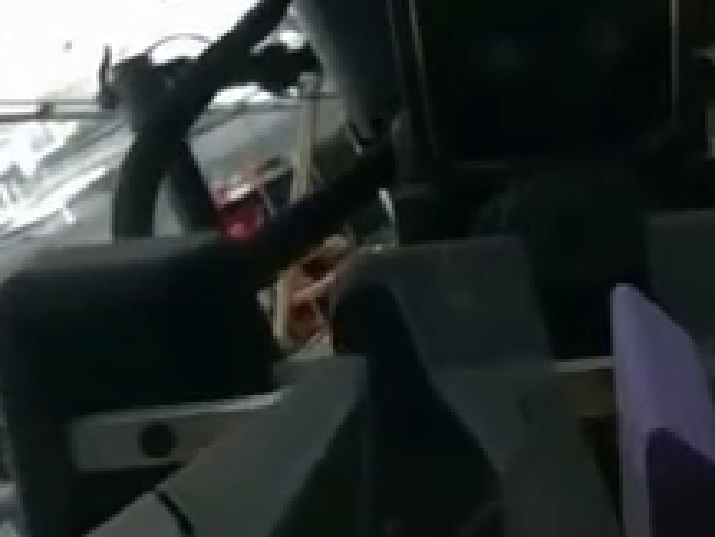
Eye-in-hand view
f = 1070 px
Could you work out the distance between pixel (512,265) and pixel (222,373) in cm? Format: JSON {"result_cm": 5.0}
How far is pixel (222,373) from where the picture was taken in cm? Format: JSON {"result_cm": 17.4}
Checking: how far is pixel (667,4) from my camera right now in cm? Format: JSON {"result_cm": 16.6}
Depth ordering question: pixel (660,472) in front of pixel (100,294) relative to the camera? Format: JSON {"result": true}
